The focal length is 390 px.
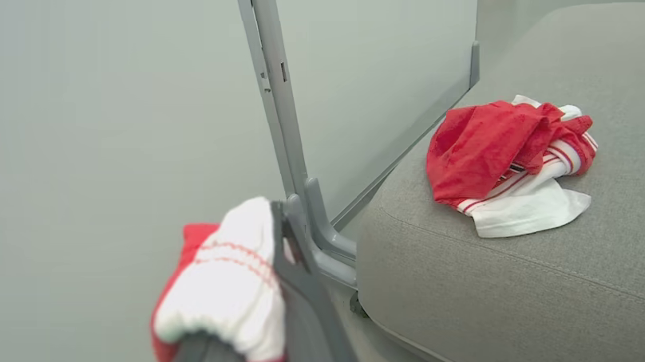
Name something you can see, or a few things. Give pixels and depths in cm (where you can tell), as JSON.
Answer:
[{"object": "pinched white cuff", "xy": [231, 285]}, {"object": "grey upright post", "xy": [271, 78], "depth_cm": 71.7}]

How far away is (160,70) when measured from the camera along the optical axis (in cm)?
52.3

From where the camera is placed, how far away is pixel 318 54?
0.805 m

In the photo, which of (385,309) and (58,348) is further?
(385,309)

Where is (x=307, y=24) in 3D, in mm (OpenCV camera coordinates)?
(-29, -300, 760)

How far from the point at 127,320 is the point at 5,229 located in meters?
0.242

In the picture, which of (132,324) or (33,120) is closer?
(33,120)

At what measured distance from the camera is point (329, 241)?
3.015 feet

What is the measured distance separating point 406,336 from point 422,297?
0.355 ft

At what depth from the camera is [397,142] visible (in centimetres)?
118.2

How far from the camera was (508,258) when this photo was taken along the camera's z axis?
503mm

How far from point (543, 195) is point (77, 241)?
595 millimetres

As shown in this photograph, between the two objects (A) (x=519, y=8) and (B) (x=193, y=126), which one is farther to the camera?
(A) (x=519, y=8)

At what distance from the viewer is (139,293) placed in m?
0.568

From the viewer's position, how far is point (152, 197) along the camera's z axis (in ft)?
1.815

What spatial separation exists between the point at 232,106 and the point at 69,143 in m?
0.277

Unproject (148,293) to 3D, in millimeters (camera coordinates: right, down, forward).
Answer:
(-275, 179, 580)

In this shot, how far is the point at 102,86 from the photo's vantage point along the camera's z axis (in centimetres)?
45.8
